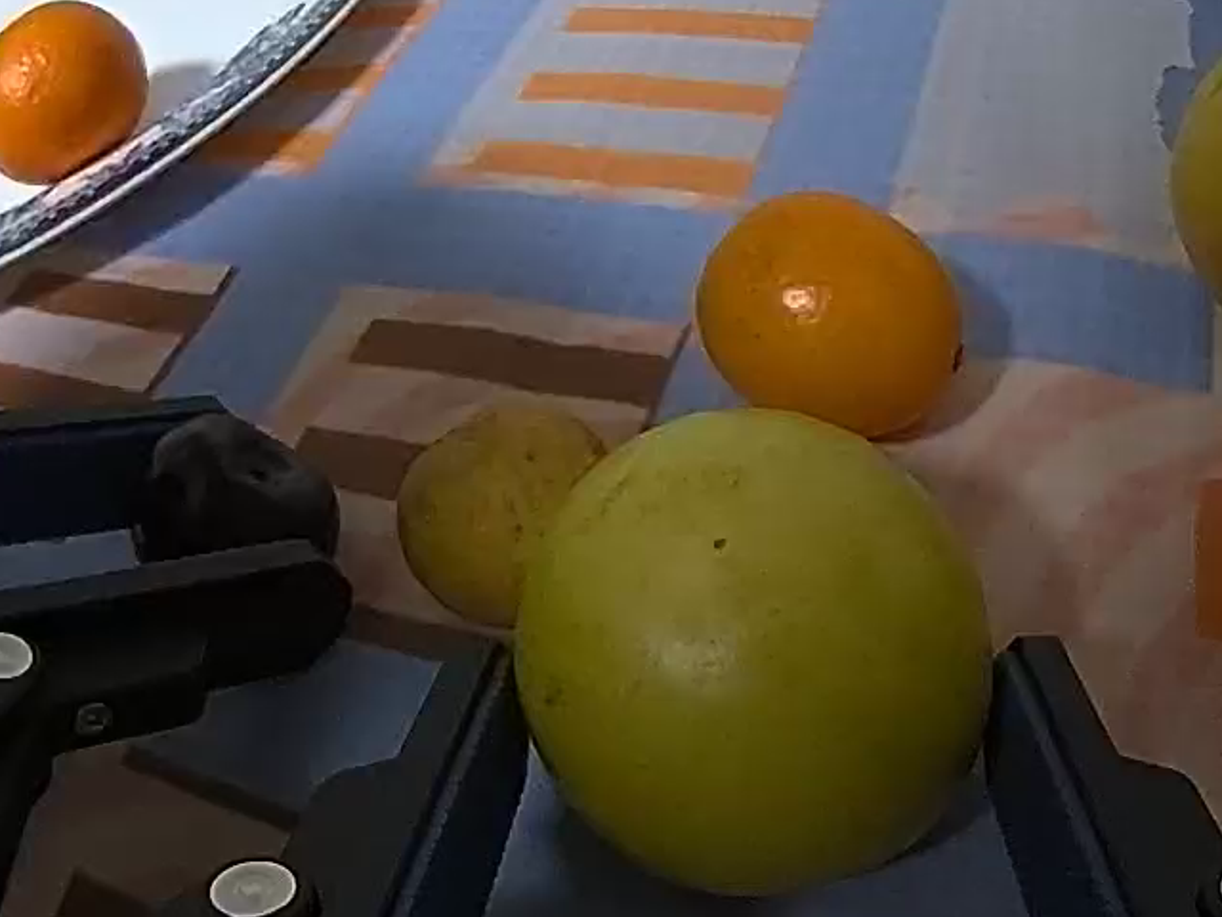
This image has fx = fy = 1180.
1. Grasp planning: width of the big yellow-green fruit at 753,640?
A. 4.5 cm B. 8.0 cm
A
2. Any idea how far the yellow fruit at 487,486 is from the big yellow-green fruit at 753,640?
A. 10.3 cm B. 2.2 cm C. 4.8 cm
C
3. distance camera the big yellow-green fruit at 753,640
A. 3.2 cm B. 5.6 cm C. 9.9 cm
C
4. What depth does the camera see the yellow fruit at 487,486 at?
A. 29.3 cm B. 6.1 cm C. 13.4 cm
C
